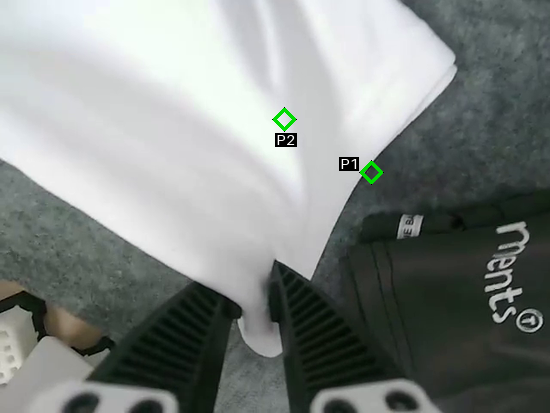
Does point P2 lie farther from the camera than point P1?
no
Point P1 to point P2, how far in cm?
5.5
